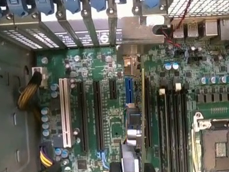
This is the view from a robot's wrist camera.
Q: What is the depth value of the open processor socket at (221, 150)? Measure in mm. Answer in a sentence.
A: The open processor socket at (221, 150) appears at a camera distance of 288 mm.
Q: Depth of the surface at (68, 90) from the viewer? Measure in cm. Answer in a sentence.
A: The depth of the surface at (68, 90) is 28.4 cm.
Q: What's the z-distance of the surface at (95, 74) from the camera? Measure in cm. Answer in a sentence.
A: The surface at (95, 74) is at a depth of 29.2 cm.
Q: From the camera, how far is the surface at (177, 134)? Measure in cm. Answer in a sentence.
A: Looking through the camera, the surface at (177, 134) is about 28.6 cm away.
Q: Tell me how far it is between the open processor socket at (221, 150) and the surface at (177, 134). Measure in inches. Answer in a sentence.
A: The real-world distance between the open processor socket at (221, 150) and the surface at (177, 134) is approximately 2.5 in.
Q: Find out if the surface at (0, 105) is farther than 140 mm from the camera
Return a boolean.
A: True
